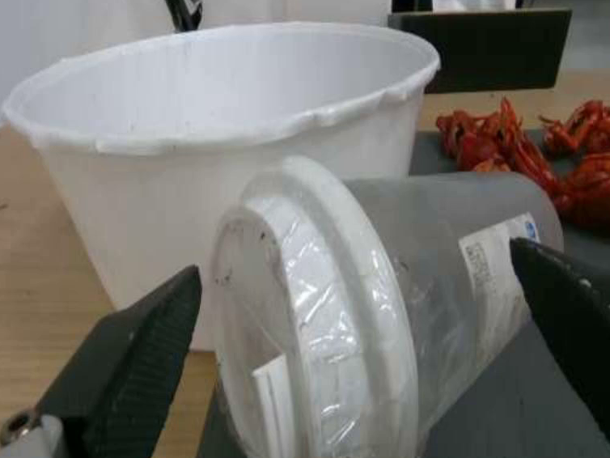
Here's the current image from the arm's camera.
farther item, the surface at x=511, y=14 vs the surface at x=146, y=253: the surface at x=511, y=14
the surface at x=420, y=359 depth from viewpoint: 10.9 centimetres
the surface at x=54, y=163 or the surface at x=225, y=116 in front: the surface at x=54, y=163
